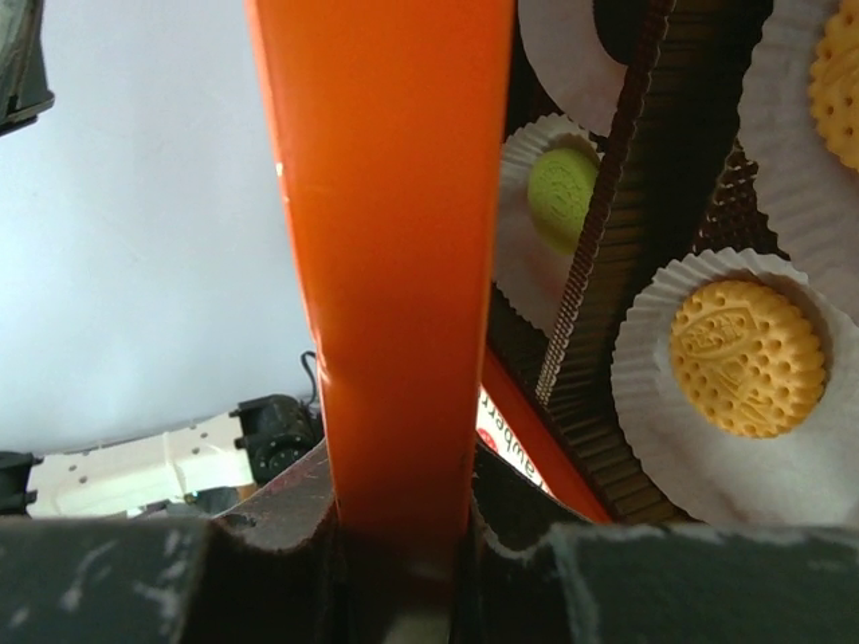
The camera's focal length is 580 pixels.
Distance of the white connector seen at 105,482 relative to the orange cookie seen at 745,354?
about 536 millimetres

